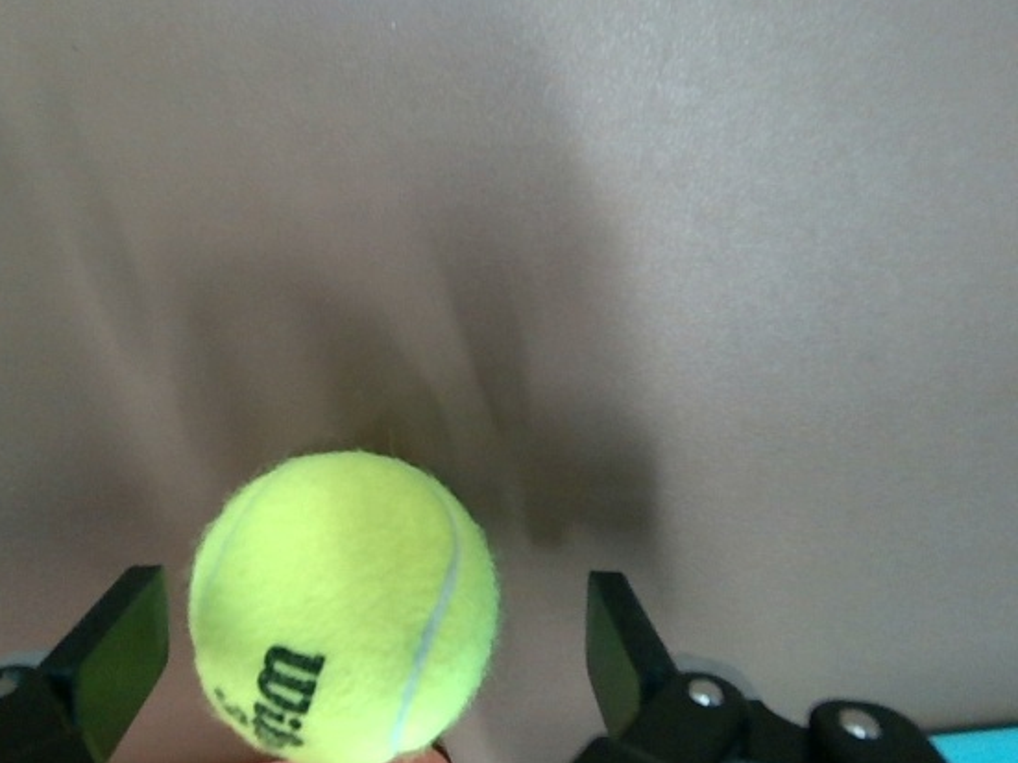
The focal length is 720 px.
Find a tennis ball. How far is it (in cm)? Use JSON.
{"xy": [342, 597], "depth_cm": 13.2}
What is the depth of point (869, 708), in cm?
9.7
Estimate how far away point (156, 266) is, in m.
0.18
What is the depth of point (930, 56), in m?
0.15
